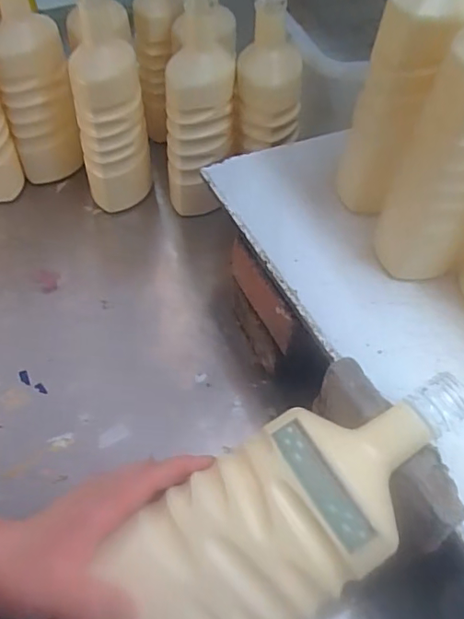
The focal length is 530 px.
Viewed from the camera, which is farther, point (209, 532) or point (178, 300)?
point (178, 300)

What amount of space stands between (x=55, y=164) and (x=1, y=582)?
0.488 metres

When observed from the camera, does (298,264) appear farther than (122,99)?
No

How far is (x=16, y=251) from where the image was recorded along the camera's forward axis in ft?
1.993

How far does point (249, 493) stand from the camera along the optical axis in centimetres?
30.0

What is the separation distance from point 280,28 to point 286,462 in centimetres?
41.4

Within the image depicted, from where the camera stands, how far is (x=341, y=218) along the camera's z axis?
1.615 feet

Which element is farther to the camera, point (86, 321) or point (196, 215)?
point (196, 215)

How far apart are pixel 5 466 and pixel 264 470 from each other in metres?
0.261

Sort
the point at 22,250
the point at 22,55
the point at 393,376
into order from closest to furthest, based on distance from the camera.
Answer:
the point at 393,376
the point at 22,55
the point at 22,250

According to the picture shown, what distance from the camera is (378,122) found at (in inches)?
17.66

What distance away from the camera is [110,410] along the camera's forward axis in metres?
0.484

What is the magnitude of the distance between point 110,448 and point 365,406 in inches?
9.34

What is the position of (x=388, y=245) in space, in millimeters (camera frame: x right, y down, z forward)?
(130, -53, 445)

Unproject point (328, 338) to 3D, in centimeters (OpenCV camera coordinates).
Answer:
(7.2, 2.2, 40.2)

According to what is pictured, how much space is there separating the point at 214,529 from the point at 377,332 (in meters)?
0.196

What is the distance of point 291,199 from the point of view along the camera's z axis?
0.509m

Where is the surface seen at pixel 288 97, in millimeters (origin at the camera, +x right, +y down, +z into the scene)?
(58, -216, 546)

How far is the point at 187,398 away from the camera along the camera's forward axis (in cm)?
50.1

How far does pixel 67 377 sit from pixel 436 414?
334 mm

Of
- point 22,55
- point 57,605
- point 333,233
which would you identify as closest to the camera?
point 57,605

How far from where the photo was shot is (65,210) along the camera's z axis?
2.141 feet

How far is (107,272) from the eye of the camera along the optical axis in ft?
1.957
